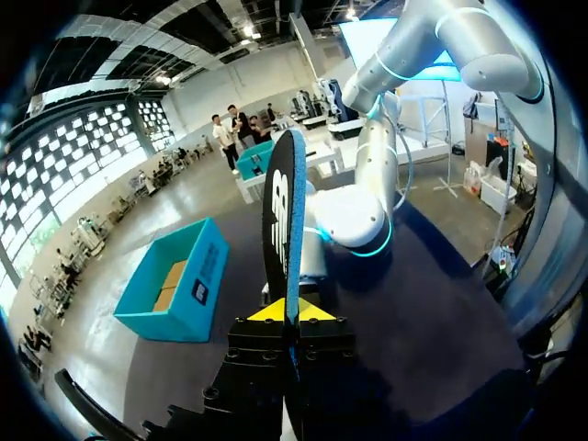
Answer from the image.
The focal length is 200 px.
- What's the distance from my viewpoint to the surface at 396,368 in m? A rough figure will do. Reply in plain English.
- Somewhere near 0.2 m.
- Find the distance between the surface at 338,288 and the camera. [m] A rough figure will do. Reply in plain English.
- I'd say 0.4 m.
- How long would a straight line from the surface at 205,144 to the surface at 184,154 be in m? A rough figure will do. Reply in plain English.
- That's roughly 1.1 m.
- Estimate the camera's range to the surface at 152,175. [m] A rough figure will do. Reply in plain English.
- Depth: 6.5 m.
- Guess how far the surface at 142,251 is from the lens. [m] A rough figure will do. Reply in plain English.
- I'd estimate 2.9 m.
